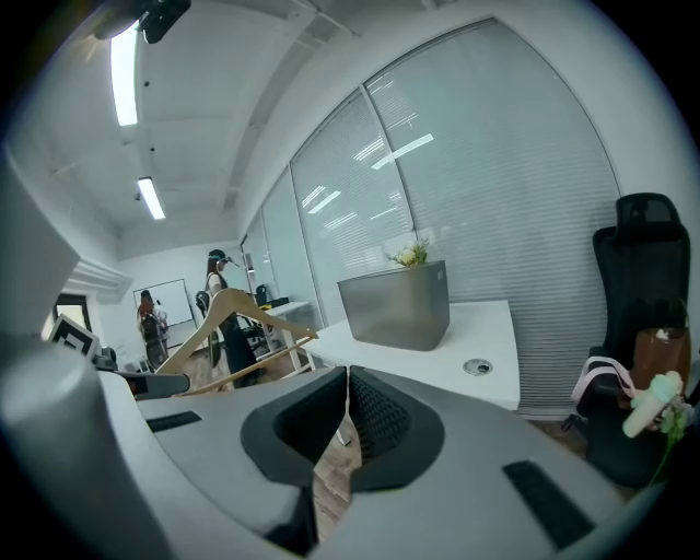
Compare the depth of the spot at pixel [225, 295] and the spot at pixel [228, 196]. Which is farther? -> The spot at pixel [228, 196]
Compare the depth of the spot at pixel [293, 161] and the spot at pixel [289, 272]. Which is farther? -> The spot at pixel [289, 272]
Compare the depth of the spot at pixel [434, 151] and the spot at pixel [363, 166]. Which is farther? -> The spot at pixel [363, 166]
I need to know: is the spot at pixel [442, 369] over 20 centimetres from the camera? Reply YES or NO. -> YES
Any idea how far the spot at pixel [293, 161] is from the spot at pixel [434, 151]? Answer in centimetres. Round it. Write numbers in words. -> One hundred fifty-two centimetres
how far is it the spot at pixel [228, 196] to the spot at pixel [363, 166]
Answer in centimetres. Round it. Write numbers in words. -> Three hundred ninety-four centimetres
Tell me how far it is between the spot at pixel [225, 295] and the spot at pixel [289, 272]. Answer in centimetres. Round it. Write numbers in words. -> One hundred eighty-six centimetres
